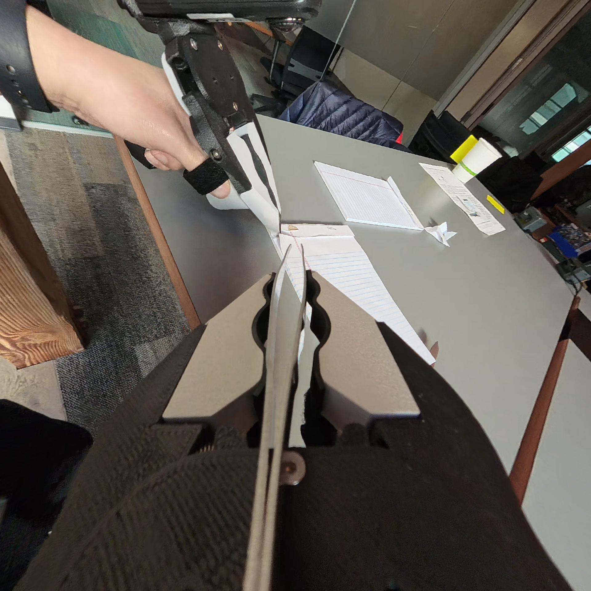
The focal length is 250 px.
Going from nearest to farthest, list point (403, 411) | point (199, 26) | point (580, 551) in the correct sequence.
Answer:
1. point (403, 411)
2. point (199, 26)
3. point (580, 551)

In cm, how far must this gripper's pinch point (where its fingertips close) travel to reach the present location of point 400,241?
30.9

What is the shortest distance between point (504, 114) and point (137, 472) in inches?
236.89

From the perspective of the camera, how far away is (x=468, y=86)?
2951mm

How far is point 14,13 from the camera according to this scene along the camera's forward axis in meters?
0.135

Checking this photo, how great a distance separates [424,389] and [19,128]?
2.167 m

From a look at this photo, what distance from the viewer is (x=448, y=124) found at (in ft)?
5.059

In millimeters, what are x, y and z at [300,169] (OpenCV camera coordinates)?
(7, -191, 375)

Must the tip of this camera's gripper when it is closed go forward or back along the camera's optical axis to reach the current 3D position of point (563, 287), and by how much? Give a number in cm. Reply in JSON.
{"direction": "forward", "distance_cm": 55.3}

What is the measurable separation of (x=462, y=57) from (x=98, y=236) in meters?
3.614

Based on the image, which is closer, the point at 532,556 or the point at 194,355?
the point at 532,556

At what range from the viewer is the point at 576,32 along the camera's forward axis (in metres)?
3.179

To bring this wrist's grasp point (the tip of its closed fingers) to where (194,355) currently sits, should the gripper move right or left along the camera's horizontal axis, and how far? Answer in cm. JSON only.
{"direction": "left", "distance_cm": 3.1}

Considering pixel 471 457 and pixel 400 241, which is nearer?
pixel 471 457

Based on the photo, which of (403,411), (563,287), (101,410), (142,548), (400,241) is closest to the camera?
(142,548)

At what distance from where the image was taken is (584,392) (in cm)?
41.7

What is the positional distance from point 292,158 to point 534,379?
19.22 inches

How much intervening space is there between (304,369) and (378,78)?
2.929 meters

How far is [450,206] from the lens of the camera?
62.6cm

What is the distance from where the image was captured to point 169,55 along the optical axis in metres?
0.154

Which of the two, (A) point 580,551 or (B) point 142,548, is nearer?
(B) point 142,548

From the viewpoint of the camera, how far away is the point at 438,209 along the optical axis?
569 millimetres

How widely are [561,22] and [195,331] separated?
4.967 m

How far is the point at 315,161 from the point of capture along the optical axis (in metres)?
0.407

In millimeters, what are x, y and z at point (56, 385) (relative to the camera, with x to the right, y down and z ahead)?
(-847, 320, 879)

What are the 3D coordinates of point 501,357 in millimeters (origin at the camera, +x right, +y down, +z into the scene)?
(294, 88, 355)

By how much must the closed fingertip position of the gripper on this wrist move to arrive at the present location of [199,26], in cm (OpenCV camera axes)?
(-6.1, -16.3, 0.9)
